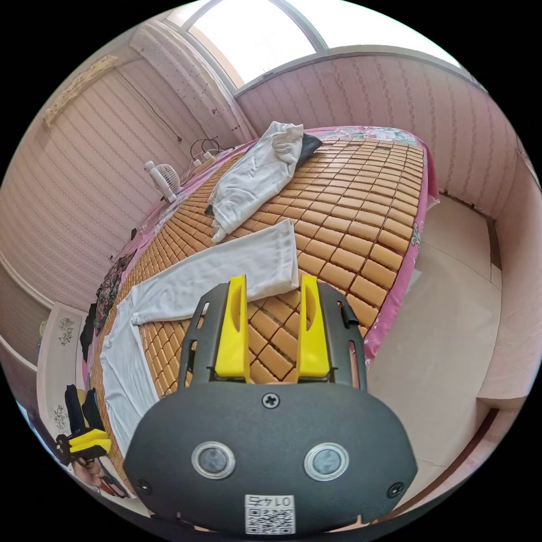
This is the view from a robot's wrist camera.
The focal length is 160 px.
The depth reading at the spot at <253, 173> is 35.0 centimetres.
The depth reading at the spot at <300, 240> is 23.3 centimetres.
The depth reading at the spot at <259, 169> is 34.6 centimetres.
